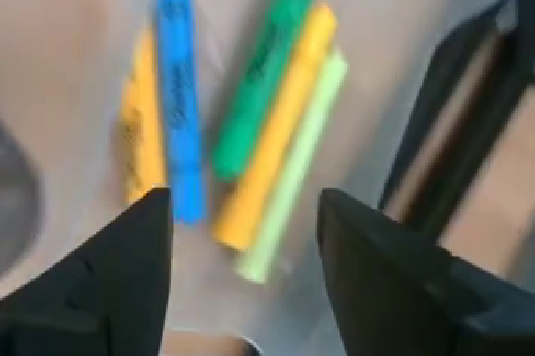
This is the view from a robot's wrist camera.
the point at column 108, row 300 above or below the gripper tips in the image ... Below.
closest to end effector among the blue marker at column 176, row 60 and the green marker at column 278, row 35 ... The blue marker.
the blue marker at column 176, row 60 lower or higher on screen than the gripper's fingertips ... Higher.
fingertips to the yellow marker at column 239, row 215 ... 5.1 in.
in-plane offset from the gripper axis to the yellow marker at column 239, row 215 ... 0.4 in right / 2.4 in down.
